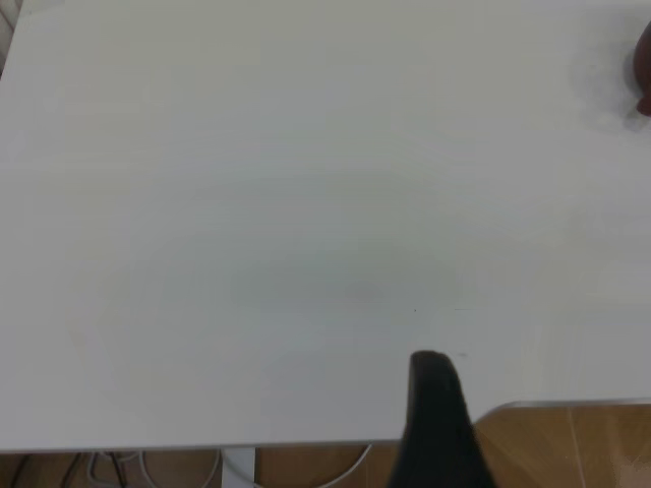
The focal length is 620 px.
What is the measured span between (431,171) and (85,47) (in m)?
0.37

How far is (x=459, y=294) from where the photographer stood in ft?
1.65

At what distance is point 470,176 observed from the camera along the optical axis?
550mm

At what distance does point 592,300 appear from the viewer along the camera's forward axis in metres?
0.50

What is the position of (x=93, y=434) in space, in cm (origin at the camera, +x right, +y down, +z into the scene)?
(-17.7, 13.6, 46.6)

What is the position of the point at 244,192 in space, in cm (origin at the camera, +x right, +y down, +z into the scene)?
(-7.8, -5.2, 55.1)

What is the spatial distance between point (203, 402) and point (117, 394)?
67 mm

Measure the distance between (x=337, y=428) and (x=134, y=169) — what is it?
0.962ft

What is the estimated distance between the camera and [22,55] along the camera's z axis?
0.63m

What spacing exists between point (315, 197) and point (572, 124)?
0.794 ft

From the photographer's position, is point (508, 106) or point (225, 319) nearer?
point (225, 319)

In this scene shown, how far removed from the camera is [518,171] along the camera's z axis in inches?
21.64

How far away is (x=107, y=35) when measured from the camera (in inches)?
25.04

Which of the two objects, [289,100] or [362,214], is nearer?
[362,214]

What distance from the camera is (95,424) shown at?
1.539ft

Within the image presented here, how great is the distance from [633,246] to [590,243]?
0.111ft

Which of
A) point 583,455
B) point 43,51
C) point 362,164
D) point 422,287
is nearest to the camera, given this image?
point 422,287

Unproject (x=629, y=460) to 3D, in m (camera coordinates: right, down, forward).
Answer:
(0.613, 0.432, 1.300)

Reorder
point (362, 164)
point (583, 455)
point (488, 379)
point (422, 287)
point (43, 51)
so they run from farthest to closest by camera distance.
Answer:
point (583, 455) > point (43, 51) > point (362, 164) > point (422, 287) > point (488, 379)

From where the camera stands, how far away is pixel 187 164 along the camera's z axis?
56.6 centimetres

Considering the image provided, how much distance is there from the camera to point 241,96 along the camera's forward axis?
23.49 inches

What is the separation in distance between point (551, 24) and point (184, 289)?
43.6 centimetres

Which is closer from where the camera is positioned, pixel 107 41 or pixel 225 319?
pixel 225 319
